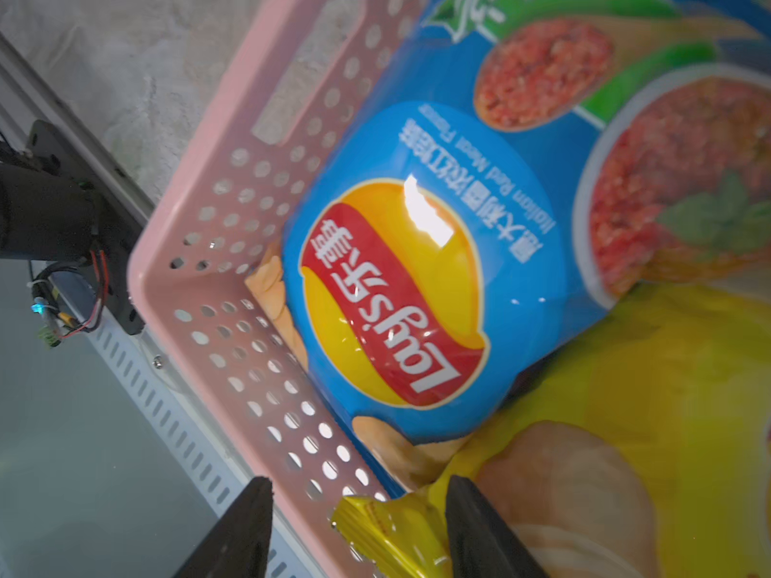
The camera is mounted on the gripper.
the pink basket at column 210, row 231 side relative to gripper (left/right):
left
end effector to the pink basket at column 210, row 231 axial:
10.2 centimetres
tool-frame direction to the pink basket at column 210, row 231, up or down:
up
